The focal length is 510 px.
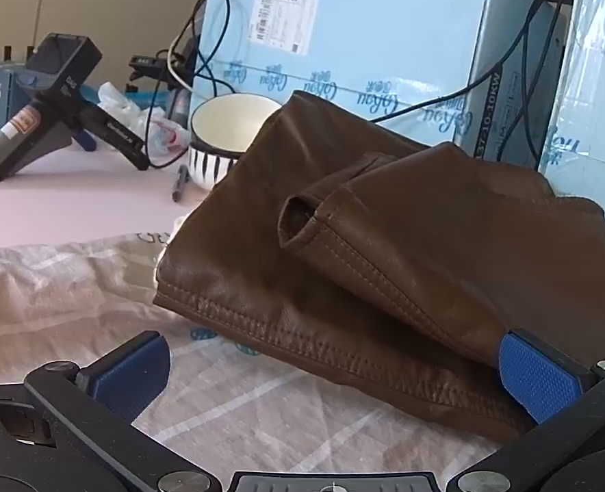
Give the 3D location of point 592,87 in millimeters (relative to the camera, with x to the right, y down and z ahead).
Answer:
(210, -113, 315)

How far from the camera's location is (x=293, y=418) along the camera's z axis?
0.219 m

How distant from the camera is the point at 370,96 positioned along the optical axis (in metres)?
0.476

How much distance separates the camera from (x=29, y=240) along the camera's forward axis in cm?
36.2

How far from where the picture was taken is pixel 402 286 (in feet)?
0.685

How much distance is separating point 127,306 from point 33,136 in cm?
33.7

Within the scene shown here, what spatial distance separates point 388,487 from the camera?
62 millimetres

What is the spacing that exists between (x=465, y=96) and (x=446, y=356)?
0.826ft

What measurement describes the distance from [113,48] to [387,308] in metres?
2.031

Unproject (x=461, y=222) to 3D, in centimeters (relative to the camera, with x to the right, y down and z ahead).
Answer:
(9.0, -1.3, 28.0)

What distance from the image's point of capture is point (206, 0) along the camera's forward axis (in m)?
0.669

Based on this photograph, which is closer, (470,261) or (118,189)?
(470,261)

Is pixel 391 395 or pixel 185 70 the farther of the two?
pixel 185 70

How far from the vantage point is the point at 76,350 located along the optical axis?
0.232 metres

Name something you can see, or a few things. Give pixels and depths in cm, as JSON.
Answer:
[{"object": "folded brown leather garment", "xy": [403, 246], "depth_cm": 21.4}]

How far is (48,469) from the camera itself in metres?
0.063

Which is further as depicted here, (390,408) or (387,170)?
(387,170)

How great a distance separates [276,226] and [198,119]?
0.309 metres
